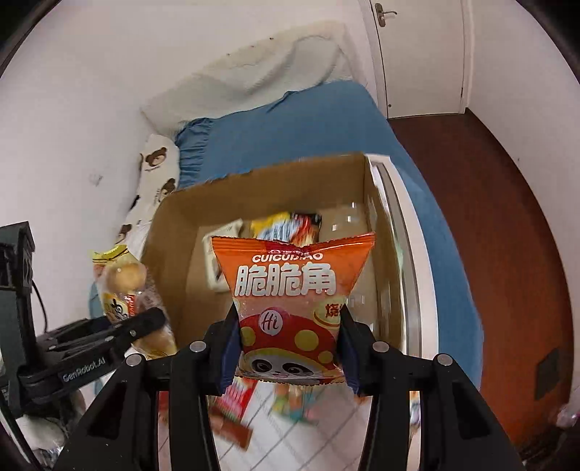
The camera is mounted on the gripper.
which one closer to camera, the orange crispy-snack bag seen at (290, 283) or the white checked cloth seen at (308, 435)?
the orange crispy-snack bag

camera to point (313, 285) distance pls
I need it in cm.
9.1cm

Point (365, 189) and point (319, 370): which of them is farther from the lens?
point (365, 189)

Point (295, 216) vs point (141, 331): how much deeper into the scene is the first, in cm?
19.5cm

Looking at this photo, what's the depth of point (427, 175), in cm?
112.5cm

Can you tell how far point (354, 65) is from the camera, in cm?
96.8cm

Estimate, in the real 3D scene, the distance from the orange crispy-snack bag seen at (290, 283) to the white checked cloth seen at (308, 435). I need it in cm.
24.8cm

